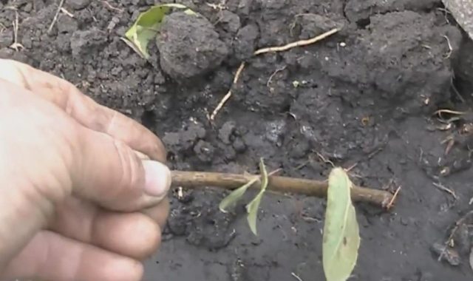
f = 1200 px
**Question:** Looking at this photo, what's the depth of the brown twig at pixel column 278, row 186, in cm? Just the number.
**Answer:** 47.2

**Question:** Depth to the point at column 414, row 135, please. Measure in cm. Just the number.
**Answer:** 53.1

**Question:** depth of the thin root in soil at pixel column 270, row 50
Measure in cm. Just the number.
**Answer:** 53.5

